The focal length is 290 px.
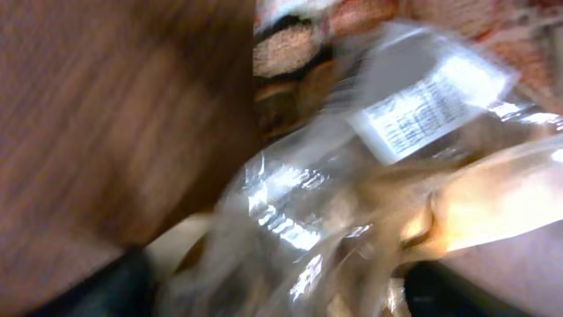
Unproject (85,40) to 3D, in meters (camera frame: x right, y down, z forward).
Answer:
(-0.055, -0.033, 0.079)

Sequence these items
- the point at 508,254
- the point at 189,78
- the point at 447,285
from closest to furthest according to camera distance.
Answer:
the point at 447,285 < the point at 189,78 < the point at 508,254

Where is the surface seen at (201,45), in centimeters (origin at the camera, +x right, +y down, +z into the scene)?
(-2.4, -3.4, 8.6)

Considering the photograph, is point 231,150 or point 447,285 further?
point 231,150

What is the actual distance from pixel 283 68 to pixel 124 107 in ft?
0.17

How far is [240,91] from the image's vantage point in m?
0.09

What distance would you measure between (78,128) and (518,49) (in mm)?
162

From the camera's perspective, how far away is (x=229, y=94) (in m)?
0.09

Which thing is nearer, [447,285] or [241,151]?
[447,285]

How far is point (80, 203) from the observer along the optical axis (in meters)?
0.09

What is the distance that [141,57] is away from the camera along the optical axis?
0.08 m

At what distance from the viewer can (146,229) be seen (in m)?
0.10

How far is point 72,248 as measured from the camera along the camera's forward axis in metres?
0.09

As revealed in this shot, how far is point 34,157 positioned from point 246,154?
0.06 metres

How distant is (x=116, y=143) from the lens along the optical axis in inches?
3.45

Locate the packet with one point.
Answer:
(352, 194)

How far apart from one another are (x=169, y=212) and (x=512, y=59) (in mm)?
144

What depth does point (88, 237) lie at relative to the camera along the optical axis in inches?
3.65
